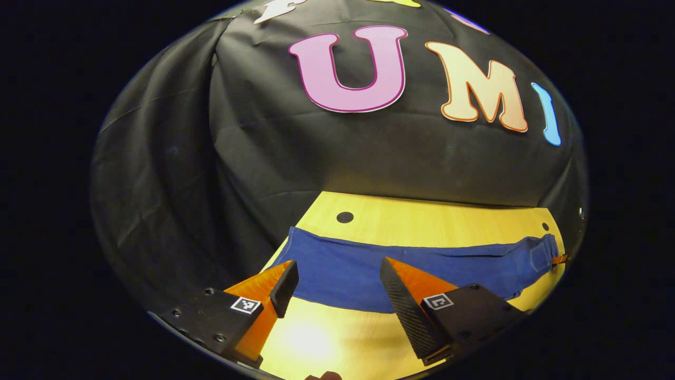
Is the surface at 373,125 more in the foreground than the jeans seen at 422,264?
1: No
2: Yes
Answer: 1
Is the surface at 275,119 more in the foreground than the surface at 239,240?
1: No
2: Yes
Answer: 2
Is the yellow wooden desk seen at 422,219 more in the foreground than the surface at 434,110?
1: Yes
2: No
Answer: 2
Is the surface at 443,204 more in the foreground than the surface at 362,89?
1: Yes
2: No
Answer: 2
Give an estimate of the distance between the surface at 373,125 and the yellow wooden desk seen at 422,219.
1: 0.343 m
2: 1.606 m
3: 0.742 m
Answer: 1
Camera-to-surface at 284,90 range?
1: 0.051 m
2: 0.101 m
3: 0.200 m
4: 0.395 m
Answer: 4
The jeans seen at 422,264 and the surface at 362,89: distance?
1: 3.857 m
2: 1.957 m
3: 0.504 m
4: 0.993 m
Answer: 3
Using depth, how far is the surface at 275,119 from the surface at 239,240?
1: 0.652 m
2: 0.340 m
3: 1.249 m
Answer: 1
